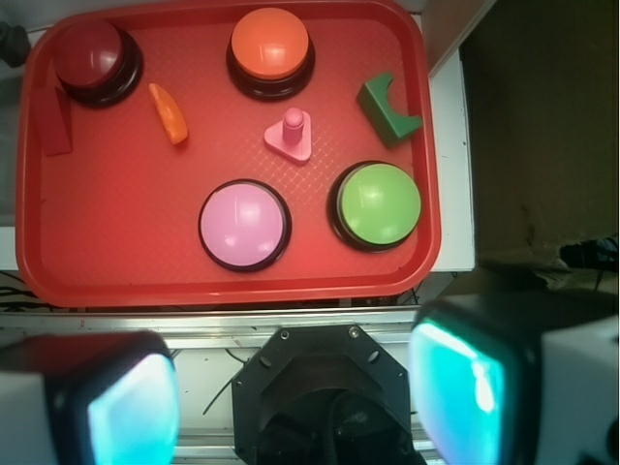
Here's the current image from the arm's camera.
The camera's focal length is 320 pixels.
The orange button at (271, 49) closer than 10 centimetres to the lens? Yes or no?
No
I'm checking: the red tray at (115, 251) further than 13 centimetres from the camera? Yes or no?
Yes
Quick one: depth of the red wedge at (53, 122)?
29.0 centimetres
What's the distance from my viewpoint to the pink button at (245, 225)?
26.3 centimetres
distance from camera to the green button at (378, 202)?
27.4 centimetres
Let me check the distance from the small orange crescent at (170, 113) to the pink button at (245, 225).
12.7 centimetres
